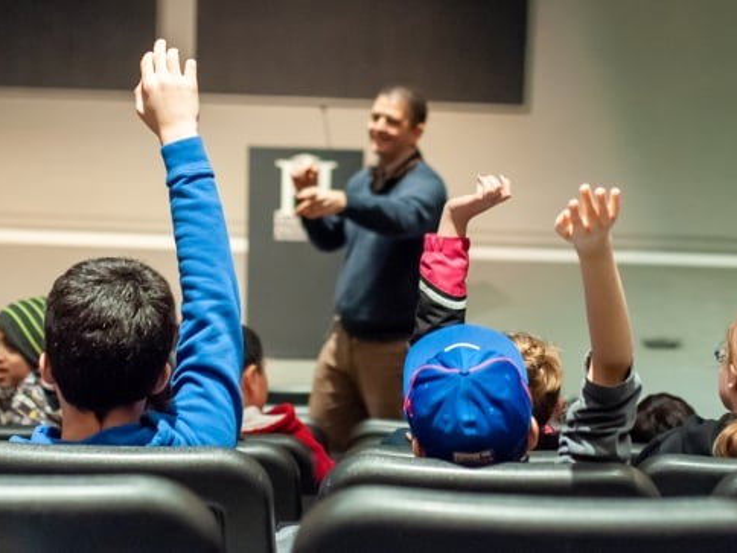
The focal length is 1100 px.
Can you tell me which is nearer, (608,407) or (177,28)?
(608,407)

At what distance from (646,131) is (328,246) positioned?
1.72 meters

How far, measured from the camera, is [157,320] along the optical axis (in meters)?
1.56

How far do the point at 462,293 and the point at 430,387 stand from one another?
66cm

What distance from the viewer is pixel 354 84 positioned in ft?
16.5

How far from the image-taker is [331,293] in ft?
16.6

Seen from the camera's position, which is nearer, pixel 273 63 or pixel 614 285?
pixel 614 285

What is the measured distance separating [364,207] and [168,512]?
110 inches

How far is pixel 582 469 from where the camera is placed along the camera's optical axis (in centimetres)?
136

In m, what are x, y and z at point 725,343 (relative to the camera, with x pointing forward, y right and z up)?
(2.34, 0.76, -0.14)

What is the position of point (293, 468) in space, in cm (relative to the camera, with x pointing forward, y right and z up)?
(190, -13, -33)

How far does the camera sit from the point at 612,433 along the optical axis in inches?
64.6

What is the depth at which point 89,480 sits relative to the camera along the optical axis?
113 centimetres

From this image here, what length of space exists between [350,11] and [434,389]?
3804 millimetres

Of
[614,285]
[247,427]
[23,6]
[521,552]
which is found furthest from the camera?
[23,6]

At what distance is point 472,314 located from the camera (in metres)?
5.09

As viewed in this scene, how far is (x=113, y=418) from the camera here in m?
1.54

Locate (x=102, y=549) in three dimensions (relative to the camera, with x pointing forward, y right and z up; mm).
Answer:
(1132, -276, -284)

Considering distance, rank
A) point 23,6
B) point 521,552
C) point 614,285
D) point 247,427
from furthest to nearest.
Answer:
point 23,6
point 247,427
point 614,285
point 521,552

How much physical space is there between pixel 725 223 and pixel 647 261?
0.41m

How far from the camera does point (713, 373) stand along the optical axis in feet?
16.9

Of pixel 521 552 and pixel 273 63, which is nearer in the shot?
pixel 521 552

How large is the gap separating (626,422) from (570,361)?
3.48 metres
